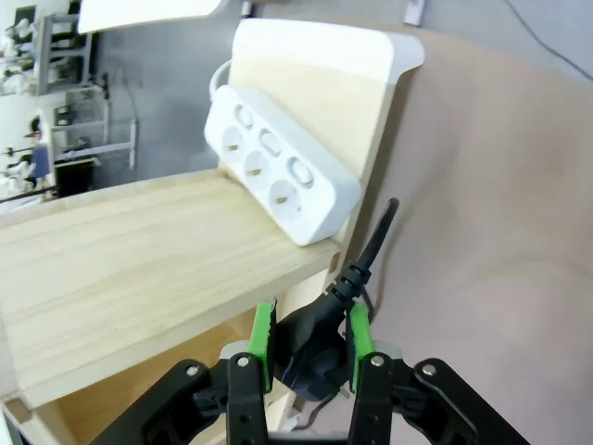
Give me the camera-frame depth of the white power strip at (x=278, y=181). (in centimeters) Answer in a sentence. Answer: The distance between the camera and the white power strip at (x=278, y=181) comes out to 29.0 centimeters.
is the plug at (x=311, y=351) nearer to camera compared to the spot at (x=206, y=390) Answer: no
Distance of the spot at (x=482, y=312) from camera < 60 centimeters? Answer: yes
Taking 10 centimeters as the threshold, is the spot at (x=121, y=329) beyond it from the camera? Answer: yes
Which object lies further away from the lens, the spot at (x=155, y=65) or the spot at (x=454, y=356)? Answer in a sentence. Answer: Between the spot at (x=454, y=356) and the spot at (x=155, y=65), the one that lies farther from the camera is the spot at (x=155, y=65).
